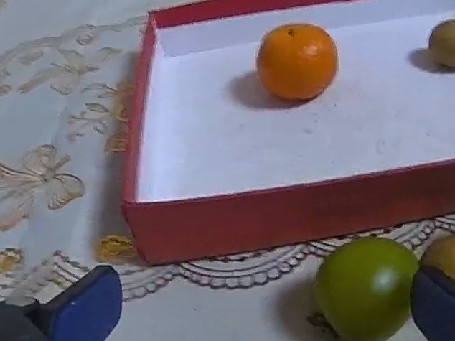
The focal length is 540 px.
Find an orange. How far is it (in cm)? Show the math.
Pixel: (298, 61)
Endpoints: (255, 62), (338, 62)
Apparent size = 338 − 255 = 83 px
Physical size ≈ 4.4 cm
Distance from the camera = focal length × physical size ÷ apparent size = 540 × 4.4 ÷ 83 = 28.6 cm
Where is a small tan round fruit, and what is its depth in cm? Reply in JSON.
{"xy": [453, 43], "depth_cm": 29.1}
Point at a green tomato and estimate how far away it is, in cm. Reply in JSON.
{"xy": [366, 291], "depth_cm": 15.9}
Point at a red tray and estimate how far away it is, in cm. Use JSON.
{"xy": [355, 203], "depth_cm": 19.9}
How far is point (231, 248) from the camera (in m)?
0.208
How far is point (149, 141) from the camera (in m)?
0.270
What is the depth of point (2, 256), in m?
0.220
